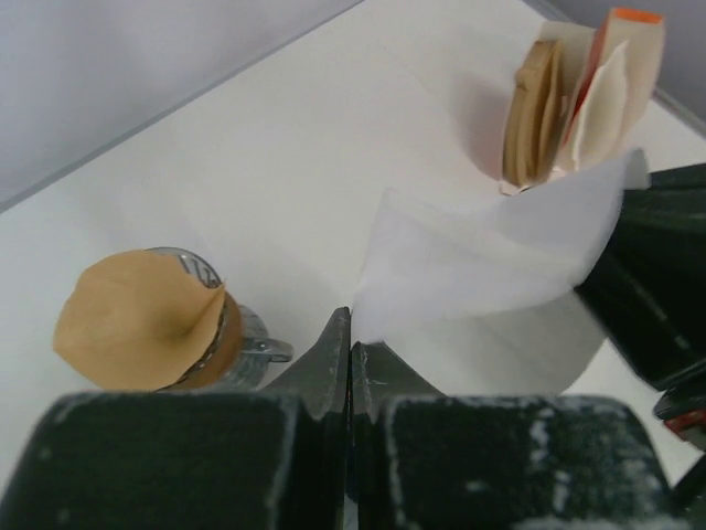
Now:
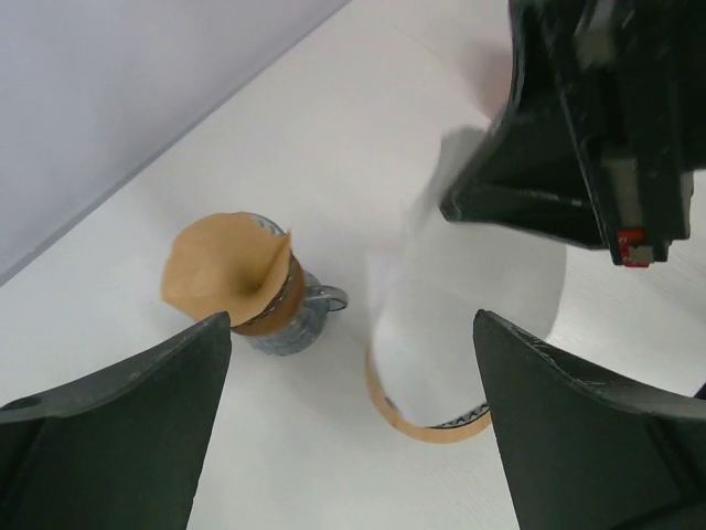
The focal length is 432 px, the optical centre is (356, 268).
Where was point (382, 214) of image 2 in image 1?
[345, 254]
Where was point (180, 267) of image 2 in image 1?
[84, 309]
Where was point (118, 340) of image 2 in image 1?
[19, 366]
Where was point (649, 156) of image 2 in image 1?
moved
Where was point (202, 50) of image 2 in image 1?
[163, 42]
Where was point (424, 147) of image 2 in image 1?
[399, 184]
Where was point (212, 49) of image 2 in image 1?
[175, 42]
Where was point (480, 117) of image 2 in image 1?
[463, 159]
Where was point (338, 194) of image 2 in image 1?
[298, 225]
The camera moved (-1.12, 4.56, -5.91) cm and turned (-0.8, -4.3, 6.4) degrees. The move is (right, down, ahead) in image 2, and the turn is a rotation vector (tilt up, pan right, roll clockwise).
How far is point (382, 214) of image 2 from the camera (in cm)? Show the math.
Match in image 1: (345, 254)
Lens distortion: small
With the camera's turn undone = (345, 254) rotated by (0.8, 4.3, -6.4) degrees = (376, 247)
Shift in y = 247 − 214 = 33 px
Pixels from centre = 247 − 268 = -21 px
Depth = (focal length × move down − pixels from centre × move ahead) / shift = (432 × 4.56 − (-21) × (-5.91)) / 33 = (1969.92 − 124.11) / 33 = 1845.81 / 33 = 55.9 cm
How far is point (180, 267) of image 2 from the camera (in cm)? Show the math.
Match in image 1: (84, 309)
Lens distortion: small
With the camera's turn undone = (84, 309) rotated by (0.8, 4.3, -6.4) degrees = (133, 328)
Shift in y = 328 − 267 = 61 px
Pixels from centre = 328 − 268 = 60 px
Depth = (focal length × move down − pixels from centre × move ahead) / shift = (432 × 4.56 − 60 × (-5.91)) / 61 = (1969.92 − (-354.6)) / 61 = 2324.52 / 61 = 38.1 cm
